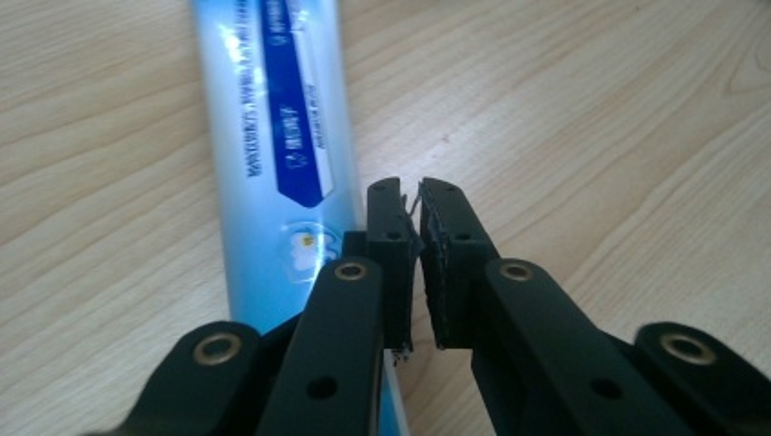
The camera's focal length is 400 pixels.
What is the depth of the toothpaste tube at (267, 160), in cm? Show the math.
Real size ≈ 3.9 cm
Edge pixels: (217, 167), (352, 151)
Size in pixels = sqrt((352 - 217)^2 + (167 - 151)^2) = 136 px
Distance = focal length * real size / size in pixels = 400 * 3.9 / 136 = 11.5 cm
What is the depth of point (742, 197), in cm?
16.0
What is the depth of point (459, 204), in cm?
9.6
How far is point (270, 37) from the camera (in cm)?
11.7
